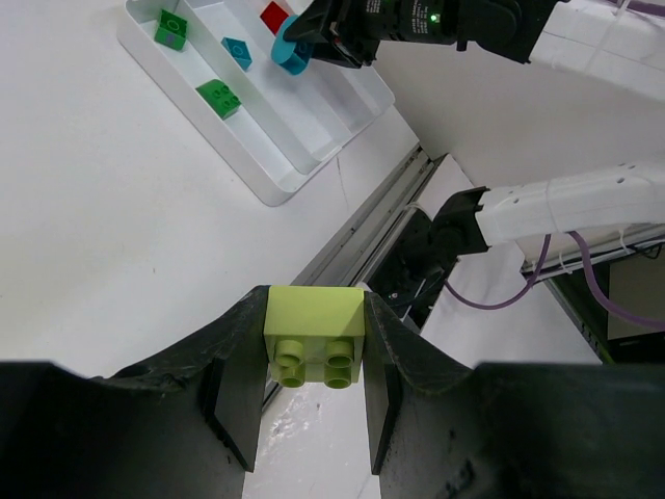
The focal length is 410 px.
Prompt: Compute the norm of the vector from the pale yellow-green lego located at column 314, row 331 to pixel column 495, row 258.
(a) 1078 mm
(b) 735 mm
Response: (b) 735 mm

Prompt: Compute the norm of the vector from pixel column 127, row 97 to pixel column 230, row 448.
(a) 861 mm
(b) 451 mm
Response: (b) 451 mm

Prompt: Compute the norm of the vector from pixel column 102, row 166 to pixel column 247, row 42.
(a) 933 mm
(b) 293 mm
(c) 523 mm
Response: (b) 293 mm

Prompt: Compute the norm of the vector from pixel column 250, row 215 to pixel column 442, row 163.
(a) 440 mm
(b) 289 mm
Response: (a) 440 mm

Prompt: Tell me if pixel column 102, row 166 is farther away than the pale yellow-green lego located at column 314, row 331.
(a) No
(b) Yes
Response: (b) Yes

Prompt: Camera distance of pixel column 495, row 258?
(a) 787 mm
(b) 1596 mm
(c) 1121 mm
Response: (a) 787 mm

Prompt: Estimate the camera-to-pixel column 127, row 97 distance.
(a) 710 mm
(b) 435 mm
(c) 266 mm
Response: (b) 435 mm

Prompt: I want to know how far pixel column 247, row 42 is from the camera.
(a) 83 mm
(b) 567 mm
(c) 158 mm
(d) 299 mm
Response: (b) 567 mm

